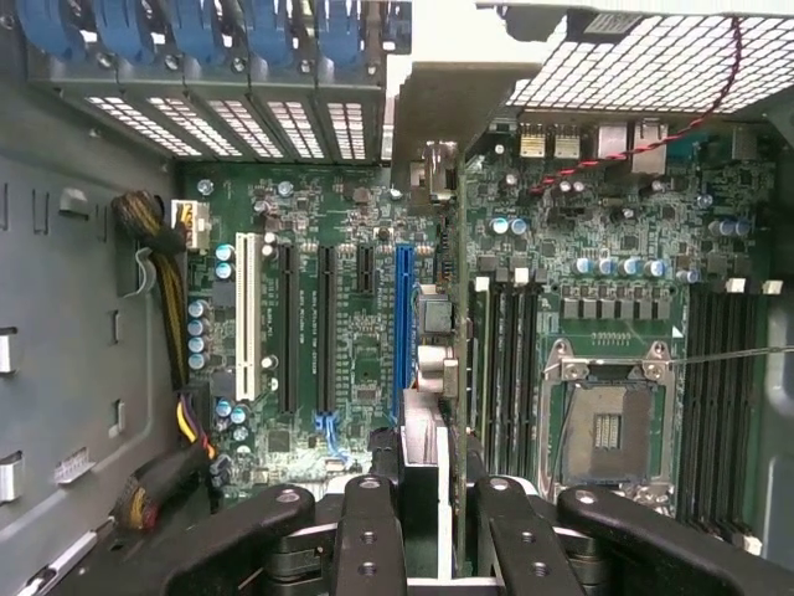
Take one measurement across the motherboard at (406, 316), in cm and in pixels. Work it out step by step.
True size ≈ 27.5 cm
Endpoints: (190, 310), (701, 325)
Apparent size = sqrt((701 - 190)^2 + (325 - 310)^2) = 511 px
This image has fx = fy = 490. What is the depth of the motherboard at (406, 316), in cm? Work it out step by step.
Distance from the camera = focal length * true size / apparent size = 490 * 27.5 / 511 = 26.4 cm
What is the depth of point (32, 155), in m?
0.151
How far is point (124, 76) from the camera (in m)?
0.148
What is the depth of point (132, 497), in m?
0.197
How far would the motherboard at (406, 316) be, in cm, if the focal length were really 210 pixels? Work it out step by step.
Distance from the camera = focal length * true size / apparent size = 210 * 27.5 / 511 = 11.3 cm
